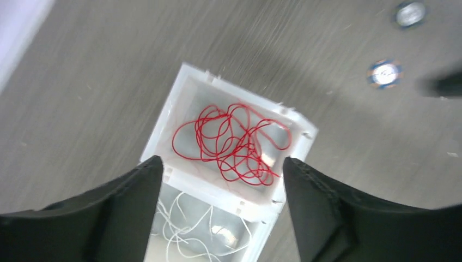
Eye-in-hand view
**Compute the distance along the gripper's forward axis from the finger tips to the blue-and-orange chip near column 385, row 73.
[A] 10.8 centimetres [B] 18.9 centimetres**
[B] 18.9 centimetres

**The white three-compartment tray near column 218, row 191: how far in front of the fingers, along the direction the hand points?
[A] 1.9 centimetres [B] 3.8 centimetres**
[B] 3.8 centimetres

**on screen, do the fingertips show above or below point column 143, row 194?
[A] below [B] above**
[B] above

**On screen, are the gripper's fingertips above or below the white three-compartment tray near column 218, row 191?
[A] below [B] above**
[B] above

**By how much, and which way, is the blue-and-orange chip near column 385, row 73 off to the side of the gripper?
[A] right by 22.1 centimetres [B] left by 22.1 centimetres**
[A] right by 22.1 centimetres

